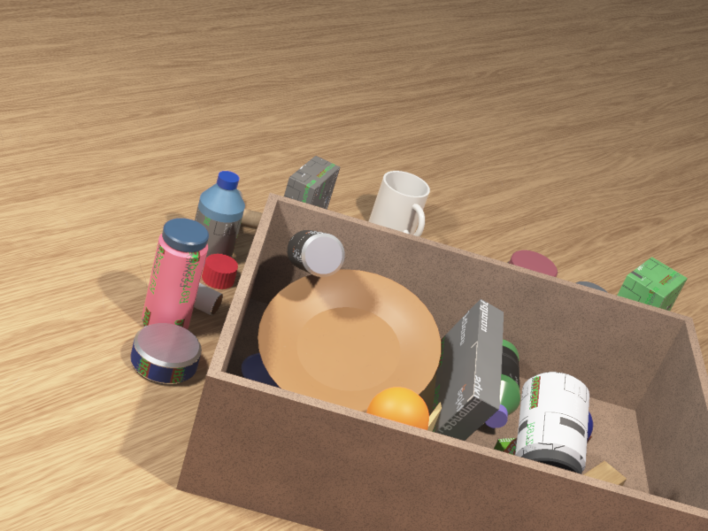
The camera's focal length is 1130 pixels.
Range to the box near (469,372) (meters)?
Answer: 1.34 m
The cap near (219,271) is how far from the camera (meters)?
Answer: 1.58 m
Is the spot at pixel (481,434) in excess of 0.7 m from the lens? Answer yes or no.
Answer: yes
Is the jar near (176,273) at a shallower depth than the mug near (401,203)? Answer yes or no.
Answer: yes
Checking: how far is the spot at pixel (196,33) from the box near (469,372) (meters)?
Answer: 1.20 m
